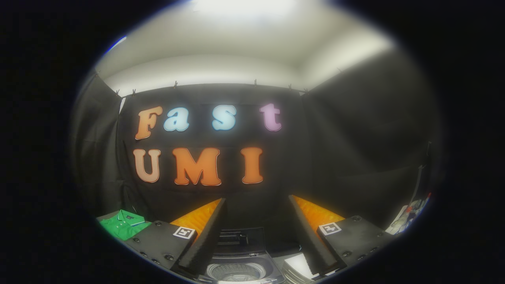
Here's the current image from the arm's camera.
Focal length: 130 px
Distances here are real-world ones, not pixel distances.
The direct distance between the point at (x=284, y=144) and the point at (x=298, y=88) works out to 43 in.
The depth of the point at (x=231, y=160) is 36 in.
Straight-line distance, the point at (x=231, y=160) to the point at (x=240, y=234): 23 in.
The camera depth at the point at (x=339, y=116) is 35 in.
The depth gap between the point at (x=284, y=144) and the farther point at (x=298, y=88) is 20 in.
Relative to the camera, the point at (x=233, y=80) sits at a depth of 50 in.
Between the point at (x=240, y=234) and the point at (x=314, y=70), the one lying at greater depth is the point at (x=314, y=70).
